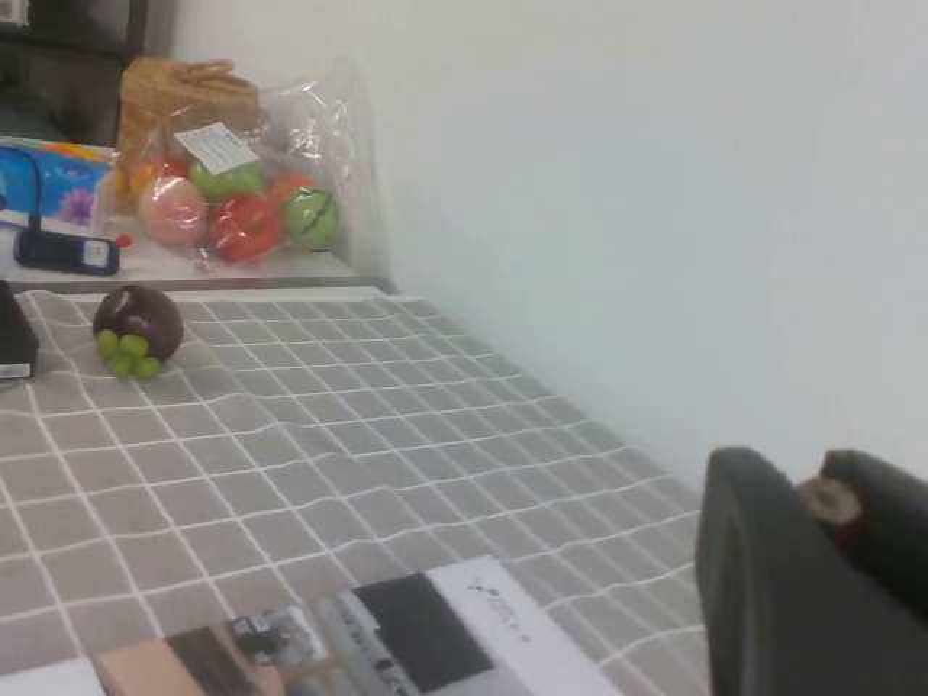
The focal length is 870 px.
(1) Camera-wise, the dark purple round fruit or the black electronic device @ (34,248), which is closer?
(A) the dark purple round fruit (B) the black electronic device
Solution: A
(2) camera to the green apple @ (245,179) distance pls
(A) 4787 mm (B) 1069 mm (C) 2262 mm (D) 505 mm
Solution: B
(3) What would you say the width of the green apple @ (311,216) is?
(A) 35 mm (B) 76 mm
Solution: B
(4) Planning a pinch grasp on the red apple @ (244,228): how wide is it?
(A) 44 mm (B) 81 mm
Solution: B
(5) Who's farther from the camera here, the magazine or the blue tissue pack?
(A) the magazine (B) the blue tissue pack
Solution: B
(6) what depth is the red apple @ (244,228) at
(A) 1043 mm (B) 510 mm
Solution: A
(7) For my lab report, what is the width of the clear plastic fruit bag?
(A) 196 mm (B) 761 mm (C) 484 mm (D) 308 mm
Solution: D
